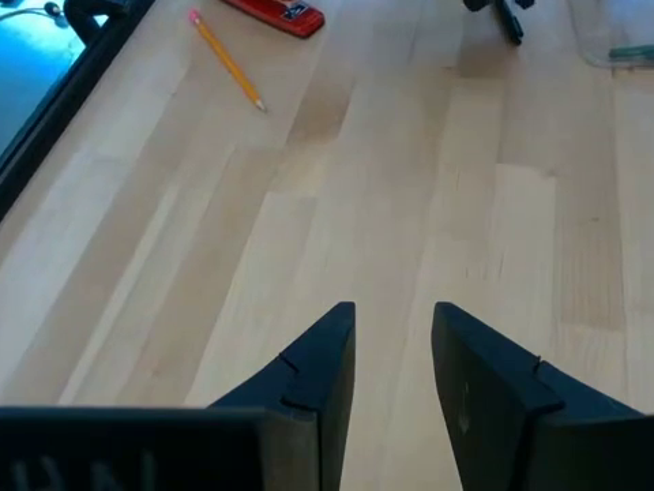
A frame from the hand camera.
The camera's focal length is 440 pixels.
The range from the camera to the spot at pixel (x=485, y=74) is 16.2 in.
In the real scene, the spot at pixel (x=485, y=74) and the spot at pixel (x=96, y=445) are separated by 17.7 in, point to point.
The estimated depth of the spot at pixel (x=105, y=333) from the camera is 13.7 in.
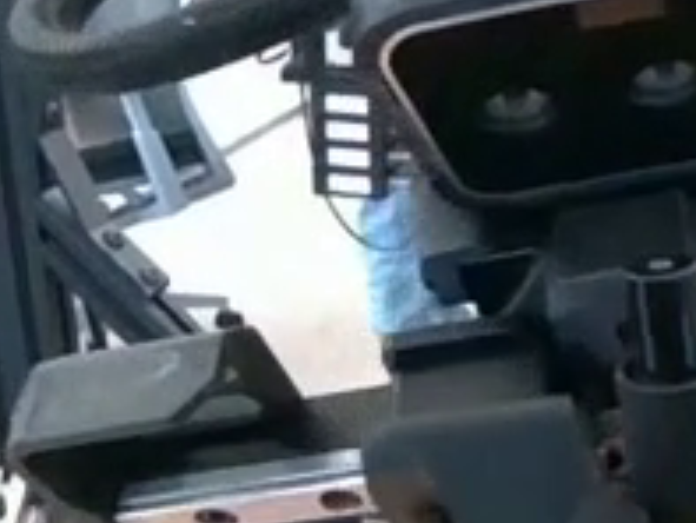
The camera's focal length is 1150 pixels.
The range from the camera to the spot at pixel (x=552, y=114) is 5.6 in.
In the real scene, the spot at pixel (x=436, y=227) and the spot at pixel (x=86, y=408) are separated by 2.2 in, point to point.
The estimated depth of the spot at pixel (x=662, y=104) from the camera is 5.5 in.
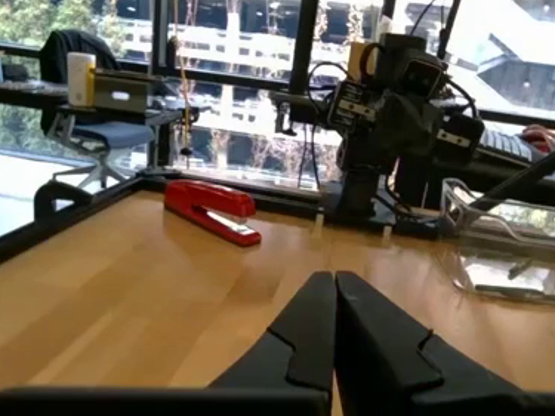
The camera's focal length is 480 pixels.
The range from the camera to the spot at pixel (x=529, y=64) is 117.0 in.
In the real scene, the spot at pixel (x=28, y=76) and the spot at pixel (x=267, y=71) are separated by 56.0 in, point to point.
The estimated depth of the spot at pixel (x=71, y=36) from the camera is 118.0 in.
